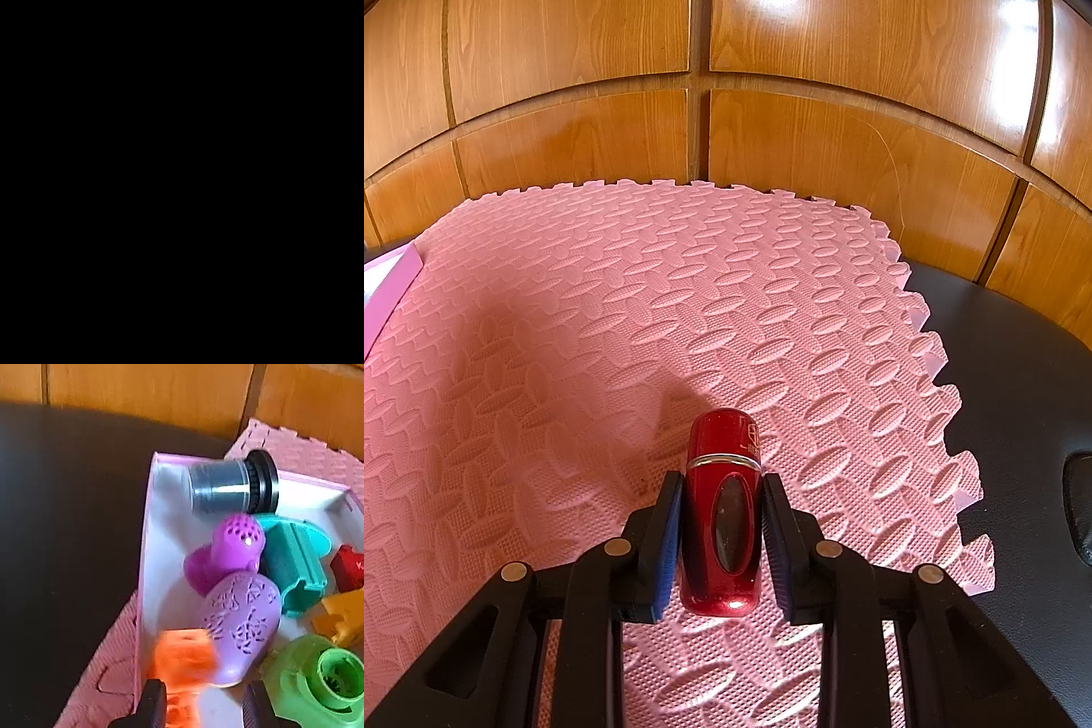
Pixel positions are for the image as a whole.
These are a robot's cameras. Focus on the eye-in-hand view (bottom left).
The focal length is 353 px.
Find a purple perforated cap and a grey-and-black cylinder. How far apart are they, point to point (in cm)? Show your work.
Purple perforated cap: at (227, 552), depth ≈ 20.4 cm
Grey-and-black cylinder: at (234, 483), depth ≈ 24.1 cm
Difference in the image plane ≈ 5.5 cm
Depth difference = 24.1 − 20.4 = 3.7 cm
Distance = √(difference in the image plane² + depth difference²) = √(5.5² + 3.7²) = 6.6 cm
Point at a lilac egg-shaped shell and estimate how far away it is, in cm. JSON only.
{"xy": [242, 620], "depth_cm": 17.1}
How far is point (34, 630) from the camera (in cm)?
21.0
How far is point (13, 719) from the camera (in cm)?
16.6
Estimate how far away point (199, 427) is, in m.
0.508
